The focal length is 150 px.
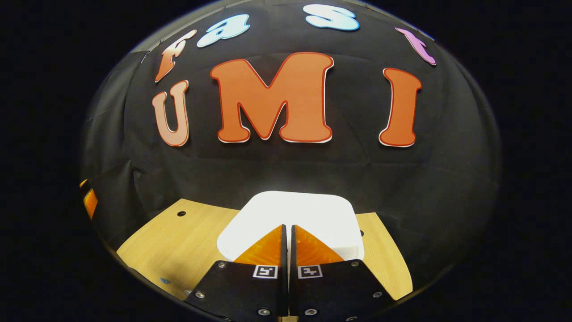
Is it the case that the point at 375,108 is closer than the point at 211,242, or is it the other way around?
the point at 375,108

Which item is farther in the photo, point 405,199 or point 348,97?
point 405,199

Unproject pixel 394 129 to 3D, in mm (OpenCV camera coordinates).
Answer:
(296, -111, 301)

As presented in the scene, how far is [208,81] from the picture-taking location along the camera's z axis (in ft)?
1.038

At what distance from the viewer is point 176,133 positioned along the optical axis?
42.3 centimetres

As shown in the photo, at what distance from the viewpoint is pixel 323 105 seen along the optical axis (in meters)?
0.314

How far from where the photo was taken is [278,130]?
363 millimetres

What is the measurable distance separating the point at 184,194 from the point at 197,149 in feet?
1.146

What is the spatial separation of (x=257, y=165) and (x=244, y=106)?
20.1 centimetres

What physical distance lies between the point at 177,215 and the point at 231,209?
29.8 centimetres

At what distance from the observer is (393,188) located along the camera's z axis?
0.388m

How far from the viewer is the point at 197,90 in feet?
1.091

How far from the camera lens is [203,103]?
13.92 inches

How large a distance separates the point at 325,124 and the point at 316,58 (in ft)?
0.670

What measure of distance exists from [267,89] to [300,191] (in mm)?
352

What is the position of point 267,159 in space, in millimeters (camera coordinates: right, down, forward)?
(-57, -18, 412)

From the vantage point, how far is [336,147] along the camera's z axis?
0.362 metres

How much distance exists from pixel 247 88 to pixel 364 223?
66.2 centimetres

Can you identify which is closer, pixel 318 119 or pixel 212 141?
pixel 318 119

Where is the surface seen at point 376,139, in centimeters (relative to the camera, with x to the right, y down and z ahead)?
(24.4, -7.8, 32.9)

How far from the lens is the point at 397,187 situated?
1.255ft
